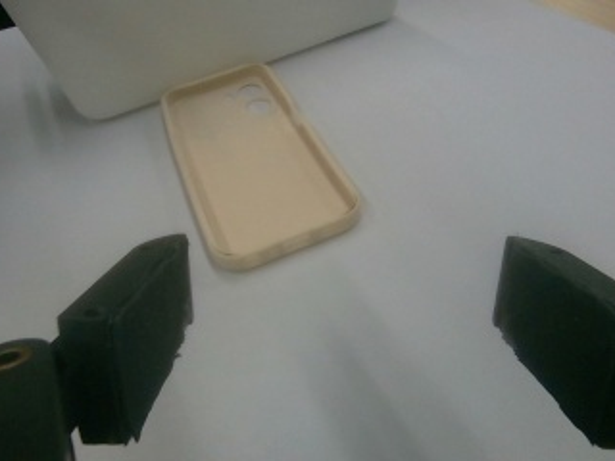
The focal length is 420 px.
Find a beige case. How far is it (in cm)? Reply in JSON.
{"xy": [273, 196], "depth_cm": 23.5}
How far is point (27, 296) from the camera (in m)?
0.210
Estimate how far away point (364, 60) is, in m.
0.313
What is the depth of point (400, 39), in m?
0.328
